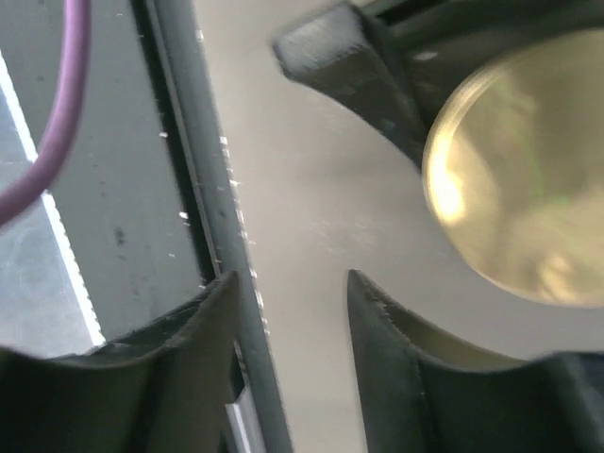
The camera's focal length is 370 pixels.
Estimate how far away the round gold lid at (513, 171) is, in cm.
11.5
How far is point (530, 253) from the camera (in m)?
0.117
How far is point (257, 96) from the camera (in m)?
0.206
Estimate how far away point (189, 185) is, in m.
0.248
